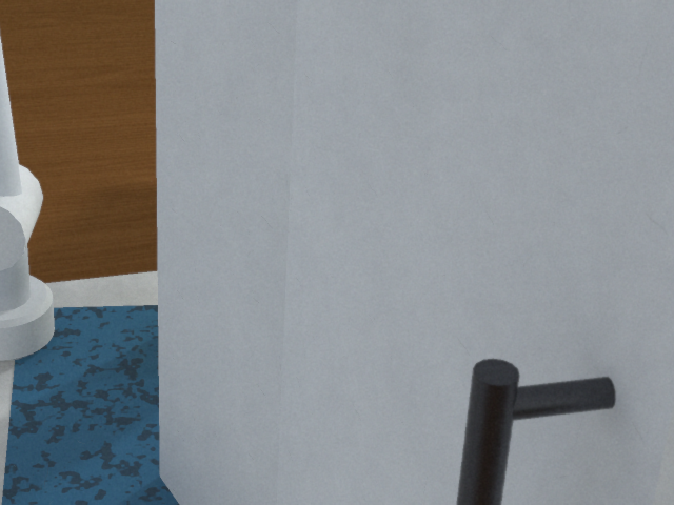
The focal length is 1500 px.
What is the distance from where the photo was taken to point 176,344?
0.879 m

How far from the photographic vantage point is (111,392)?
1.033 m

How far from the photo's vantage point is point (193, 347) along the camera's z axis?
85.6cm

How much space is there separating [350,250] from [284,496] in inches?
8.35

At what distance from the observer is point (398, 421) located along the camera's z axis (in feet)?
1.784

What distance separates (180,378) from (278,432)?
0.130 meters

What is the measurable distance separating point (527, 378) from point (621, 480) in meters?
0.060

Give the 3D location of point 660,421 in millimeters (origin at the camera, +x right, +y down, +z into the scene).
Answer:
(73, 38, 337)

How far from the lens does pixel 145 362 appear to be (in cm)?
106.7

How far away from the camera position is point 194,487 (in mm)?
906

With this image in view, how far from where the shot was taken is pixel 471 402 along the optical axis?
13.90 inches

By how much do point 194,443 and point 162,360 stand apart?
0.181 ft

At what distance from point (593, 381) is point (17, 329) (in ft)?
2.433

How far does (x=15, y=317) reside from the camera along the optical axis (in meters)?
1.045

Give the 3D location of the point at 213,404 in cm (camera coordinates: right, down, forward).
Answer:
(-7.0, 8.6, 84.7)

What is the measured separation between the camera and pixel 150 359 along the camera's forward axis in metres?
1.070

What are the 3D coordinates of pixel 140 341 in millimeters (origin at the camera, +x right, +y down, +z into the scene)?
(-143, 65, 1089)
